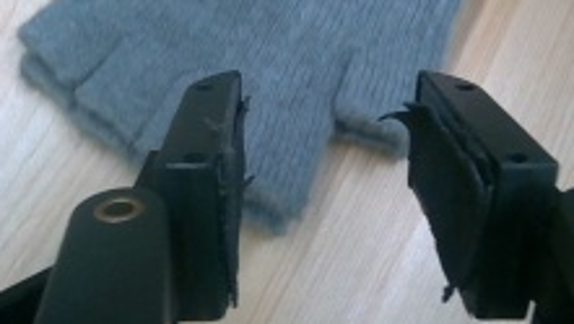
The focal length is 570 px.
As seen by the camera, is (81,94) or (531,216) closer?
(531,216)

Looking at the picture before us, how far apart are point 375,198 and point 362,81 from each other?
0.123 feet

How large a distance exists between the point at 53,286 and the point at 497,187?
5.8cm

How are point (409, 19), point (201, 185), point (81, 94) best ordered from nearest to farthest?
point (201, 185)
point (81, 94)
point (409, 19)

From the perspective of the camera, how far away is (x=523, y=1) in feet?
0.676

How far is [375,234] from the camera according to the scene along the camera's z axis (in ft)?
0.577

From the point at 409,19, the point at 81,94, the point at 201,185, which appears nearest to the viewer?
the point at 201,185

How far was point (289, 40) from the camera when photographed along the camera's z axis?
18.0 cm

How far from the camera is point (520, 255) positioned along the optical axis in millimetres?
83

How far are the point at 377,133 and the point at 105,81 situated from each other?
0.085m

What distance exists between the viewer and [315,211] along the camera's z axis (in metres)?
0.174

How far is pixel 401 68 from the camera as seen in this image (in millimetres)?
183

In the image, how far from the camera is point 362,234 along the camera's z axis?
17.5 cm

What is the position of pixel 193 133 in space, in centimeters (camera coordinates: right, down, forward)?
(-1.4, -0.5, 8.7)

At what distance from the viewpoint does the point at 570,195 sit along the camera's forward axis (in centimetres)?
7.7

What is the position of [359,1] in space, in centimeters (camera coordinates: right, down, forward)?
(2.4, -5.4, 18.6)

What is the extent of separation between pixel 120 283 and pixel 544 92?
17.8 centimetres

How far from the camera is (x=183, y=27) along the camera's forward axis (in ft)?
0.579

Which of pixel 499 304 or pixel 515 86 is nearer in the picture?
pixel 499 304

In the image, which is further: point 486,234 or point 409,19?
point 409,19

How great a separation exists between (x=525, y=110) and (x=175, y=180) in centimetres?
15.4

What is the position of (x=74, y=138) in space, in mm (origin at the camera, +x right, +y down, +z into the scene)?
(-63, -7, 167)

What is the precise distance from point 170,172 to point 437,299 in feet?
0.398
